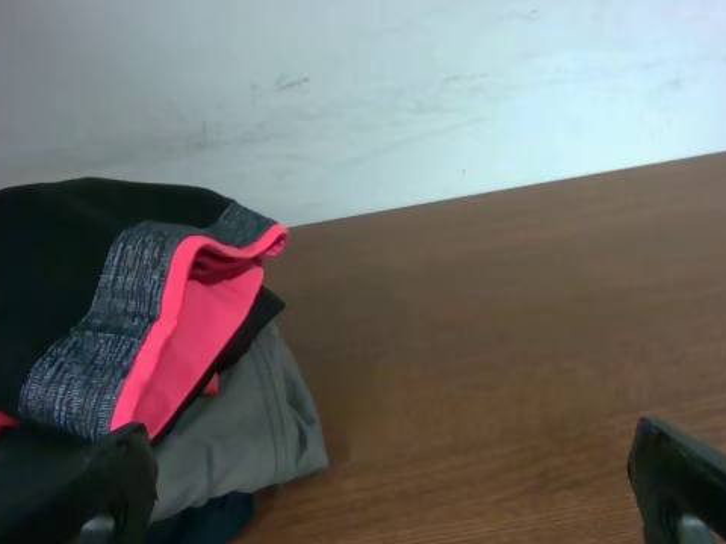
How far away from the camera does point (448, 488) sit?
27.1cm

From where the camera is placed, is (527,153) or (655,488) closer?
(655,488)

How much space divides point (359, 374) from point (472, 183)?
33.8 centimetres

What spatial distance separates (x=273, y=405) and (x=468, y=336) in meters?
0.165

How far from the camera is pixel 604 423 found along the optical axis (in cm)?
28.7

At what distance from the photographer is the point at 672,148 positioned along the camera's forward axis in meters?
0.601

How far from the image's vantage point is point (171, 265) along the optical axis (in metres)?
0.235

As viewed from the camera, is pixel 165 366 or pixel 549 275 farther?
pixel 549 275

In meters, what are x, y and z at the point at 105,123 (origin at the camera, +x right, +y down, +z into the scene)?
(-0.287, -0.167, 0.568)

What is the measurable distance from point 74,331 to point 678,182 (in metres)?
0.611

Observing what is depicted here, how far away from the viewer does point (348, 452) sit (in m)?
0.306

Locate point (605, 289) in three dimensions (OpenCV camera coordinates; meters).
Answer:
(0.205, 0.015, 0.400)

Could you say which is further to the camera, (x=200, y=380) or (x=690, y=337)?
(x=690, y=337)

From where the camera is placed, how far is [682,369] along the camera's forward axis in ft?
1.019

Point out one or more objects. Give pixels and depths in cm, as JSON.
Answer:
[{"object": "pants", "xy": [15, 280], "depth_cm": 24.1}]

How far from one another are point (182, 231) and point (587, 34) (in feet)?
1.679

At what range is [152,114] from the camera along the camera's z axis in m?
0.564

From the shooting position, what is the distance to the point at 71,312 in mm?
229
